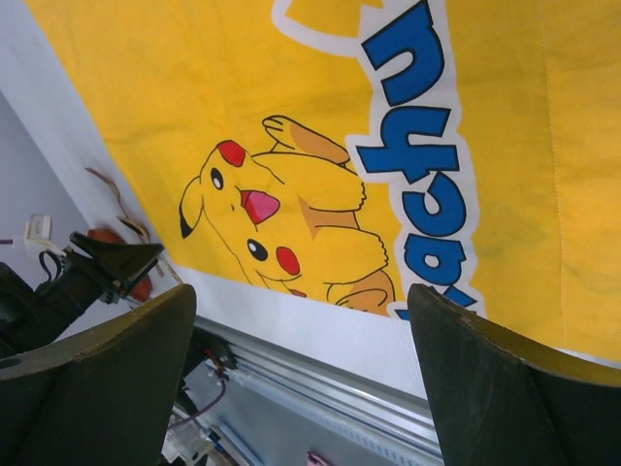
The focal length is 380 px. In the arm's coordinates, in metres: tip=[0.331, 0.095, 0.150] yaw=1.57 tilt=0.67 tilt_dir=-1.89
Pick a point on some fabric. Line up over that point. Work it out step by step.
Fabric: at (343, 152)
Spot straight below the gripper: (433, 161)
Gap right in the image: about -0.063 m
Gap up in the image: about -0.013 m, ignoring height (the point only appears above the landing spot because of the viewpoint)
Image right, in the arm's axes = (cos(yaw), sin(yaw)) = (cos(1.57), sin(1.57)) = (0.001, 1.000)
Image up, in the arm's axes = (-sin(yaw), cos(yaw)) = (-1.000, 0.001)
Move = gap right * image right + gap up * image up = -0.063 * (0.001, 1.000) + (-0.013) * (-1.000, 0.001) = (0.013, -0.063) m
New position = tip + move = (0.331, 0.095) + (0.013, -0.063) = (0.344, 0.032) m
Length of the move = sqrt(0.013^2 + (-0.063)^2) = 0.064 m
Lined up to begin with (within 0.02 m)? 0.064 >= 0.02, so no
